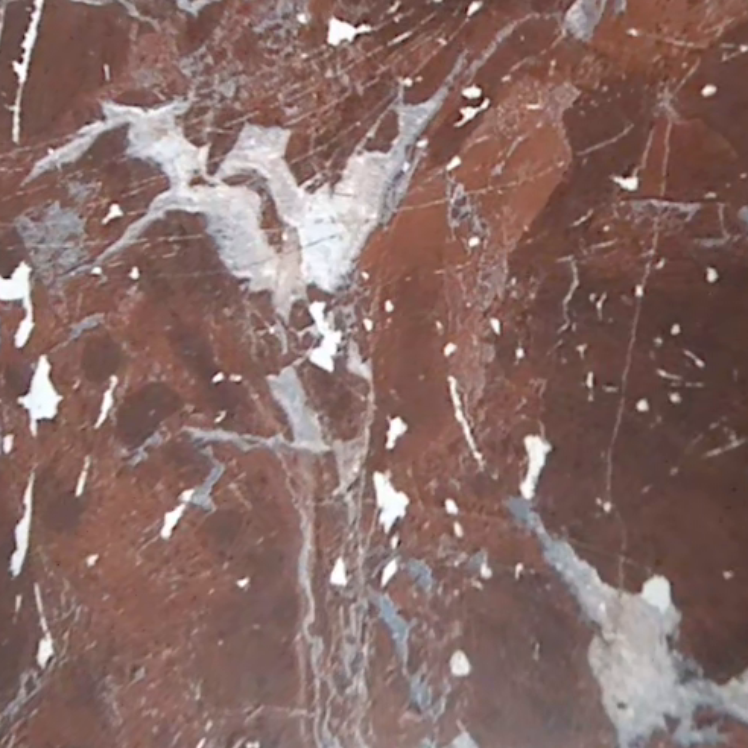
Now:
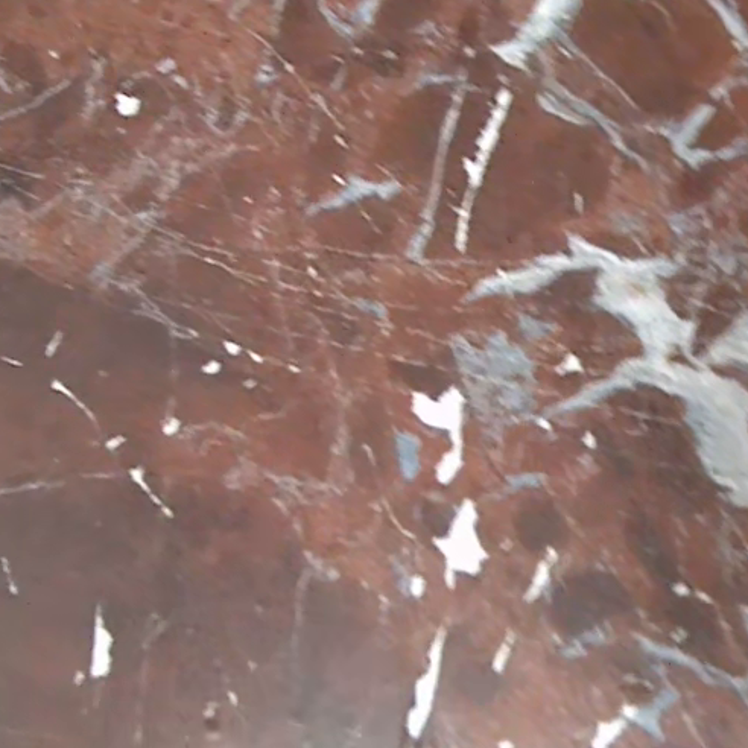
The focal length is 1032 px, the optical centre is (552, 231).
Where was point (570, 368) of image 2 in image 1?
[114, 216]
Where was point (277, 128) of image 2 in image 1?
out of view
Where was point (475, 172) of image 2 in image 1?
[21, 71]
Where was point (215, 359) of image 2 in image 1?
out of view
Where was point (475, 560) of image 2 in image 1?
[52, 405]
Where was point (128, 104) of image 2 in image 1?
out of view
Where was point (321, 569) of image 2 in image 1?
out of view
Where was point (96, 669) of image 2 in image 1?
out of view
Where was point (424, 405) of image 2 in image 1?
out of view
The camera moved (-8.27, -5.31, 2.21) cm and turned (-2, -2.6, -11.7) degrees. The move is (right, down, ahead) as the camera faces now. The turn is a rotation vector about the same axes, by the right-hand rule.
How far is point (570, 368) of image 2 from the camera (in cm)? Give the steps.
Same point in image 1: (114, 216)
Lens distortion: small, but non-square pixels can throw off triangulation
Depth ≈ 19.8 cm
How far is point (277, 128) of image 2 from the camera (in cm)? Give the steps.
Same point in image 1: out of view, so can't triangulate
Depth ≈ 23.0 cm
